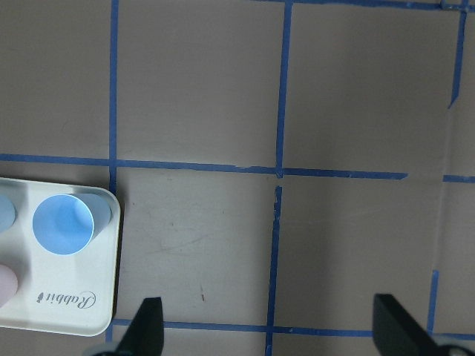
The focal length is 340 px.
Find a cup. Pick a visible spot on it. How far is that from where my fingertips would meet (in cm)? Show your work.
Where the fingertips would meet: pixel (266, 302), depth: about 16.0 cm
Cup: pixel (68, 220), depth: about 48.0 cm
Forward = object depth - fingertip depth = 48.0 - 16.0 = 32.0 cm
Right of the fingertips: about -25.1 cm
Down from the fingertips: about 0.0 cm
Distance = sqrt(forward^2 + right^2 + down^2) = sqrt(32.0^2 + (-25.1)^2 + 0.0^2) = 40.7 cm
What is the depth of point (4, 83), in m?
0.486
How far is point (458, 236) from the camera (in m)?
0.507
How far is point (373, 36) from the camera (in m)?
0.480
